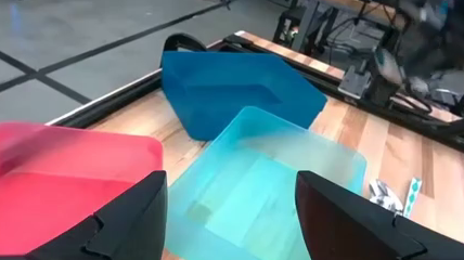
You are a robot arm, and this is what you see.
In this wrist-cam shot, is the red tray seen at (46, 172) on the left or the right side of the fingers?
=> left
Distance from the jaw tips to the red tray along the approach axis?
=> 11.0 inches or so.
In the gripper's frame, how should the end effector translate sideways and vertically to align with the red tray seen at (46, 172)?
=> It's 7.7 inches to the left and 5.6 inches down.
